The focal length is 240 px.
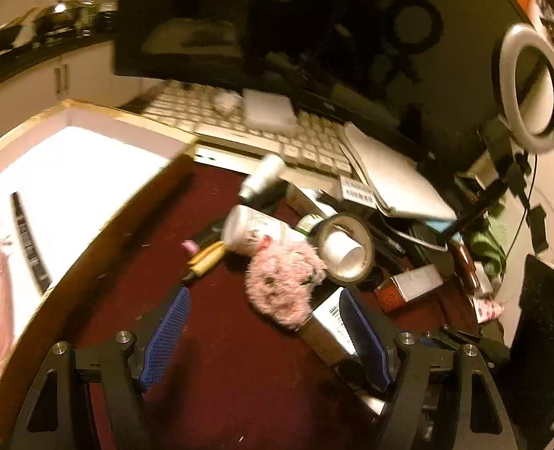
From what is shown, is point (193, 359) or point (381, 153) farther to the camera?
point (381, 153)

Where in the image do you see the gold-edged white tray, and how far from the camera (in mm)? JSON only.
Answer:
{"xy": [82, 108], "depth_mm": 212}

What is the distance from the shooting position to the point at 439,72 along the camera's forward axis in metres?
0.267

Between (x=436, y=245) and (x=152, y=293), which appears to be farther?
(x=436, y=245)

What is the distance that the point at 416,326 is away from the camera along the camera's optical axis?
20.4 centimetres

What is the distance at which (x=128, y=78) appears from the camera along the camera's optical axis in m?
1.095

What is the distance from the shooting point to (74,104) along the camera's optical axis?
20.8 centimetres

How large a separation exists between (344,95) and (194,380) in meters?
0.394

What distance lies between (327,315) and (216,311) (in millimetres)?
76

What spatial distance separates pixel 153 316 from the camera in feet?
0.269

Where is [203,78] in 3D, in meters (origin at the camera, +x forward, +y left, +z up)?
(0.304, 0.107, 0.221)

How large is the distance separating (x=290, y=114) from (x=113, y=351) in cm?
33.0

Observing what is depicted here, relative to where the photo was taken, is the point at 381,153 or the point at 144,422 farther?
the point at 381,153

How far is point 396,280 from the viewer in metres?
0.198

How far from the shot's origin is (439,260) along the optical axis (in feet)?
0.856

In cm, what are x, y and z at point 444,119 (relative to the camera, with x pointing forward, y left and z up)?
(33.2, -30.4, 19.2)

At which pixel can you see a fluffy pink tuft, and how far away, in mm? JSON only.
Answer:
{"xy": [281, 287], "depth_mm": 157}

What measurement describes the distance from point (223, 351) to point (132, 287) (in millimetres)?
78

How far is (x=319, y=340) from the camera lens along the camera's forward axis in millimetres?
152
